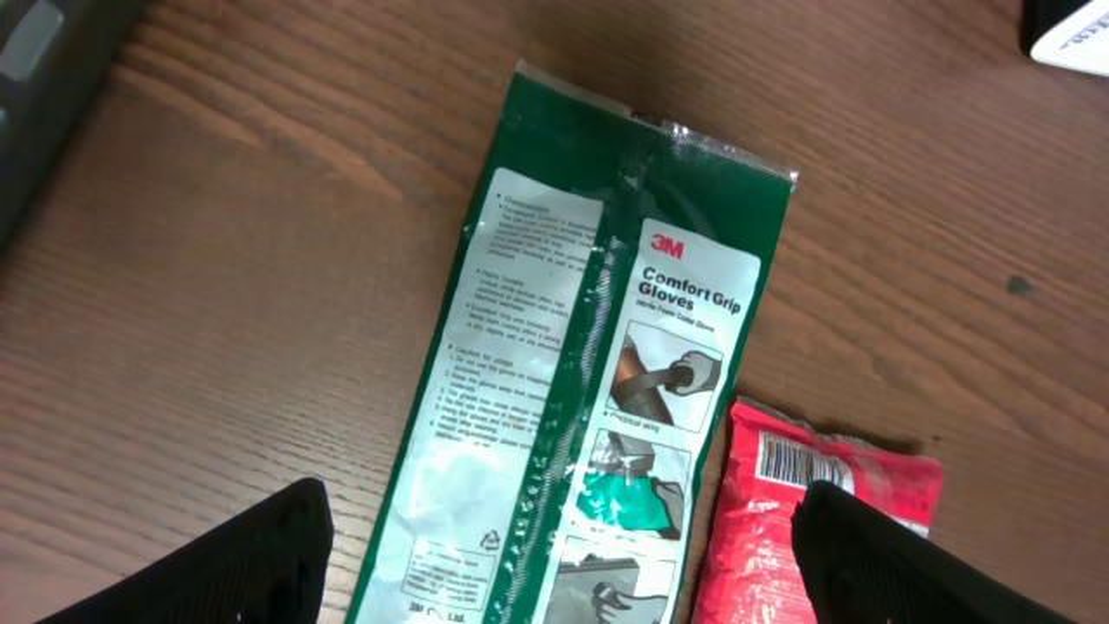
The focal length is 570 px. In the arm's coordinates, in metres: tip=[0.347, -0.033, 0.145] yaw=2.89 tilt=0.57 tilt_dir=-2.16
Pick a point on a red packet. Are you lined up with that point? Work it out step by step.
Red packet: pixel (763, 534)
Spot straight below the gripper: (485, 420)
Offset right in the image ≈ 0.116 m
Offset up in the image ≈ -0.047 m
Image right, in the arm's axes = (cos(yaw), sin(yaw)) = (cos(2.89), sin(2.89)) = (-0.969, 0.249)
Image up, in the arm's axes = (-sin(yaw), cos(yaw)) = (-0.249, -0.969)
Move = offset right × image right + offset up × image up = 0.116 × (-0.969, 0.249) + (-0.047) × (-0.249, -0.969) = (-0.101, 0.074) m
New position = tip + move = (0.347, -0.033) + (-0.101, 0.074) = (0.246, 0.041) m
Distance to move = √((-0.101)² + 0.074²) = 0.125 m
Lined up (within 0.02 m)? 0.125 ≥ 0.02, so no
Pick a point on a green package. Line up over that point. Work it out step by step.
Green package: pixel (590, 349)
Spot straight below the gripper: (485, 420)
Offset right in the image ≈ 0.043 m
Offset up in the image ≈ 0.031 m
Image right, in the arm's axes = (cos(yaw), sin(yaw)) = (cos(2.89), sin(2.89)) = (-0.969, 0.249)
Image up, in the arm's axes = (-sin(yaw), cos(yaw)) = (-0.249, -0.969)
Move = offset right × image right + offset up × image up = 0.043 × (-0.969, 0.249) + 0.031 × (-0.249, -0.969) = (-0.049, -0.019) m
New position = tip + move = (0.347, -0.033) + (-0.049, -0.019) = (0.298, -0.052) m
Distance to move = √((-0.049)² + (-0.019)²) = 0.053 m
Already lined up (within 0.02 m)? 0.053 ≥ 0.02, so no
